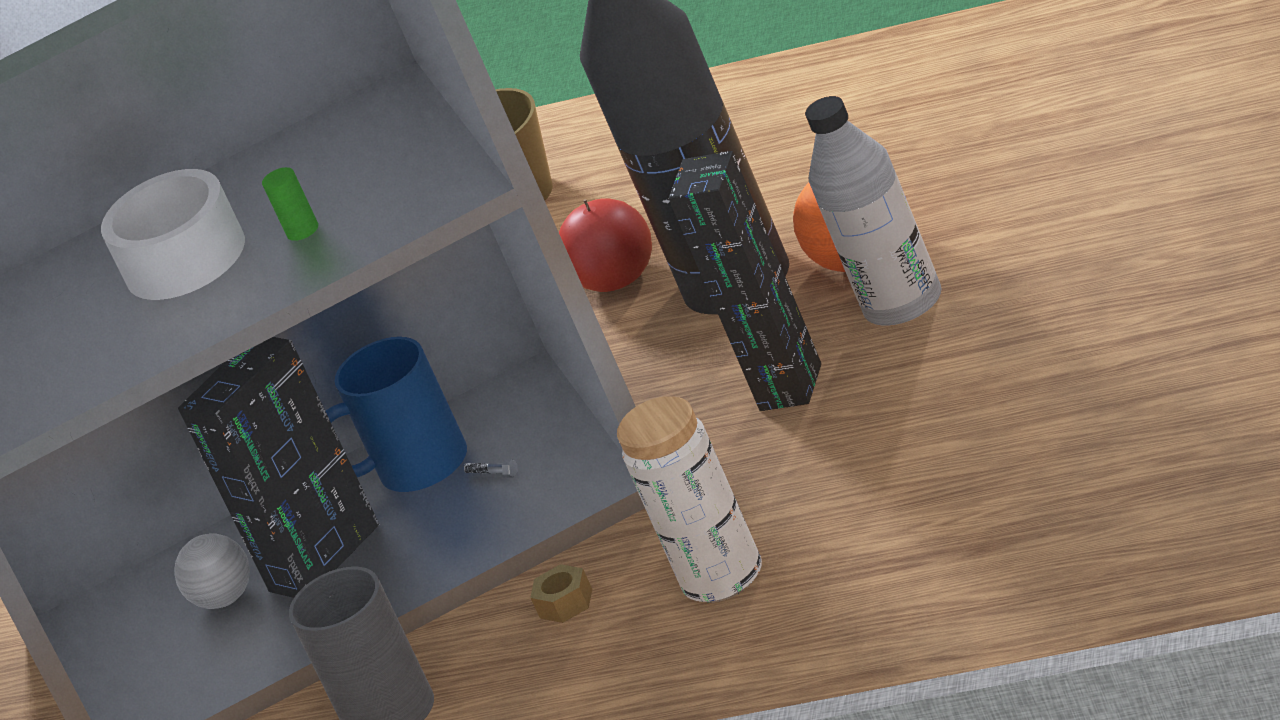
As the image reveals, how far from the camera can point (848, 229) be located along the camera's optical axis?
4.465 metres

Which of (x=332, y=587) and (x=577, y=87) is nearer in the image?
(x=332, y=587)

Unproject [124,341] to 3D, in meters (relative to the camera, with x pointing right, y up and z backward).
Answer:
(-0.372, 0.013, -4.297)

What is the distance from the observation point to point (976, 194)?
4.616 meters

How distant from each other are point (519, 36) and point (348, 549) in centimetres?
238.9

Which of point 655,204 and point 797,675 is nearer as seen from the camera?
point 797,675

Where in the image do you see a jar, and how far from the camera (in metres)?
[688, 499], 4.247 metres

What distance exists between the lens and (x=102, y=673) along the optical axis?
4481mm

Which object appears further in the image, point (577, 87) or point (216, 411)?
point (577, 87)

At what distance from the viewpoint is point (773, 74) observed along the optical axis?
486.7cm

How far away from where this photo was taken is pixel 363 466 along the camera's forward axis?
4534 millimetres

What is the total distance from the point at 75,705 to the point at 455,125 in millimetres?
507

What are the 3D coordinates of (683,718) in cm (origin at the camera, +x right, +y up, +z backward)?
(3.1, -25.3, -420.7)

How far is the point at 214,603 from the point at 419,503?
0.573ft

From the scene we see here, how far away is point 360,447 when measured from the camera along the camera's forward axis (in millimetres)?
4605

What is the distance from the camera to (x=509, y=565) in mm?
4415

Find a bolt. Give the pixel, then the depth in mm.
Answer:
[502, 468], 4493 mm

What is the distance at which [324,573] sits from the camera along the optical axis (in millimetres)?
4472

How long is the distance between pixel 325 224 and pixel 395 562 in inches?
11.28
